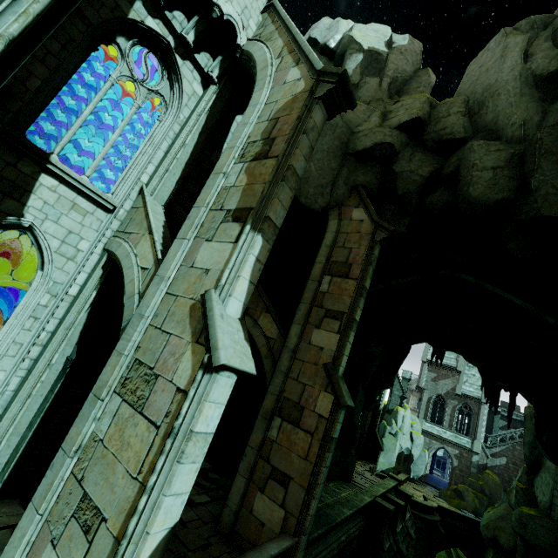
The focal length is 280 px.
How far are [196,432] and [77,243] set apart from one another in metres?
6.63

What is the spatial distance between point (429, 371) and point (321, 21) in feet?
148

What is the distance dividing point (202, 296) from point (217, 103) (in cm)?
849

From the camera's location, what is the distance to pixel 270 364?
10.4 m

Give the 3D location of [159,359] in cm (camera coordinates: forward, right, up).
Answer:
(484, -208, -140)

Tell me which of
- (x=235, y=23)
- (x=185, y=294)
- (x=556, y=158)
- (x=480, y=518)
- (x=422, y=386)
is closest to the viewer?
(x=185, y=294)

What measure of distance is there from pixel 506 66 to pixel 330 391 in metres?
13.0

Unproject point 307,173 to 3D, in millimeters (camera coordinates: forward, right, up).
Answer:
(12258, 1245, 4654)

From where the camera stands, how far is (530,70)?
9500 millimetres

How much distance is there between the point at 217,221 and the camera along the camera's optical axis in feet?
19.2

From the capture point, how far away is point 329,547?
10.3m

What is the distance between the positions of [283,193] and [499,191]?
7.55m

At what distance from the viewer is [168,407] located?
4.26m

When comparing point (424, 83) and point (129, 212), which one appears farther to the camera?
point (424, 83)

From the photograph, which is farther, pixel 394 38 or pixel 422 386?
pixel 422 386

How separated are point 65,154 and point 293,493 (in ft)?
59.0

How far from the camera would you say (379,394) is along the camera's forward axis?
66.9 ft

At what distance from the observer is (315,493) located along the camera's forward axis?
795 cm

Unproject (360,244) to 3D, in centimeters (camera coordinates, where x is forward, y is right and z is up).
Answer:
(1077, 315, 133)

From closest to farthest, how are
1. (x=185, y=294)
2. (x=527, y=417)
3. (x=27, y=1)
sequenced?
(x=27, y=1) < (x=185, y=294) < (x=527, y=417)

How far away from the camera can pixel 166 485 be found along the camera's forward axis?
3.81 meters

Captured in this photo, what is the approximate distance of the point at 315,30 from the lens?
17078mm

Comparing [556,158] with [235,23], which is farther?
[235,23]
